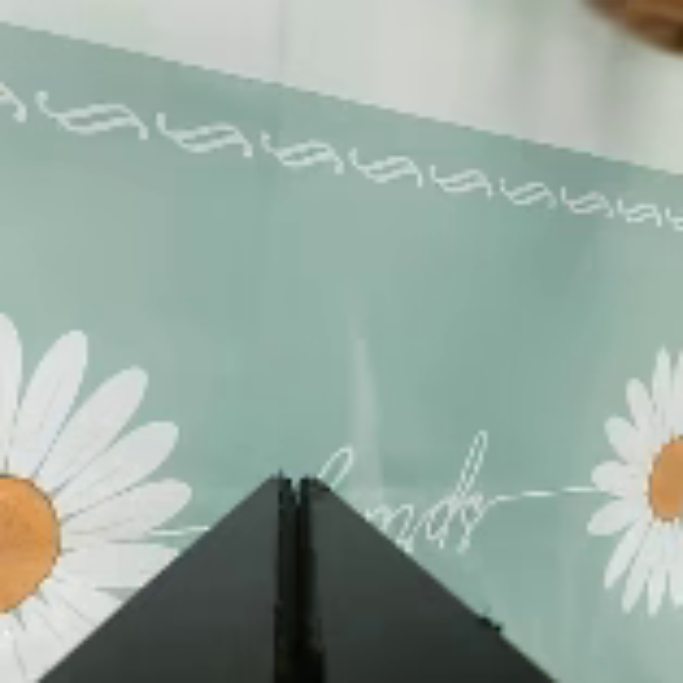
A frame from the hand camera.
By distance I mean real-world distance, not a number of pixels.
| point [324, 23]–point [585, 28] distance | 126 mm |
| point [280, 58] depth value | 310 mm |
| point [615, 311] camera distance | 430 mm |
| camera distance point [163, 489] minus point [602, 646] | -151 mm |
